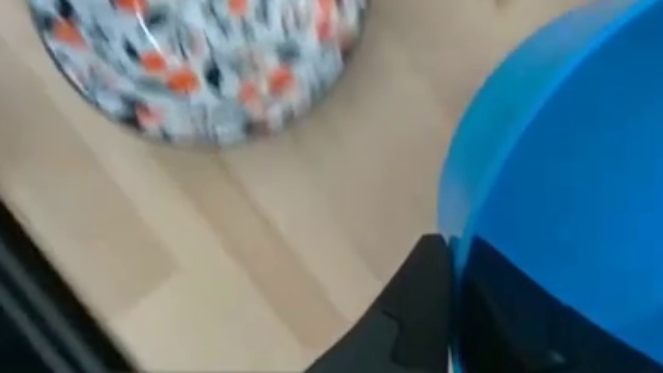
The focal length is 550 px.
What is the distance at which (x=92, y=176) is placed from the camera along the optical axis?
0.285m

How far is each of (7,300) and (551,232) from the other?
10.55 inches

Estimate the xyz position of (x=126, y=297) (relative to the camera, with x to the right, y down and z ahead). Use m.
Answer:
(-0.098, 0.054, 0.286)

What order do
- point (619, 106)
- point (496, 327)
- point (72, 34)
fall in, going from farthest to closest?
point (72, 34), point (619, 106), point (496, 327)

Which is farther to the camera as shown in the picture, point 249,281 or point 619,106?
point 249,281

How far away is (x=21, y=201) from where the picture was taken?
291 millimetres

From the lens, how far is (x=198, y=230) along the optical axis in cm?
27.5

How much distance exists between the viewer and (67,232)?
11.40 inches

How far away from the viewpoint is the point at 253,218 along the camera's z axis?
269mm

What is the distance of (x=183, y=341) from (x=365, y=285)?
0.310 ft

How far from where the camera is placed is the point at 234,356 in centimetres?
27.8

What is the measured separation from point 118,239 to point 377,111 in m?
0.141

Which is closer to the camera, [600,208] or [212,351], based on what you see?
[600,208]

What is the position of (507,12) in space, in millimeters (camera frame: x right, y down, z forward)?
(79, -79, 237)

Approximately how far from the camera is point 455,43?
244 millimetres

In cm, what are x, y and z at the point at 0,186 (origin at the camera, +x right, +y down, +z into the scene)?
(-16.0, 0.0, 29.2)

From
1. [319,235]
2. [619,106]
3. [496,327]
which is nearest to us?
[496,327]

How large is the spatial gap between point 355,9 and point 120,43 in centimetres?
9.5

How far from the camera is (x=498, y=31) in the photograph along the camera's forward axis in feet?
0.784

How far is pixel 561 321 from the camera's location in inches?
2.53

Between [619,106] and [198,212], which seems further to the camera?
[198,212]

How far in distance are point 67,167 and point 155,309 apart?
0.267 ft

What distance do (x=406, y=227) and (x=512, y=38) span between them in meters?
0.099
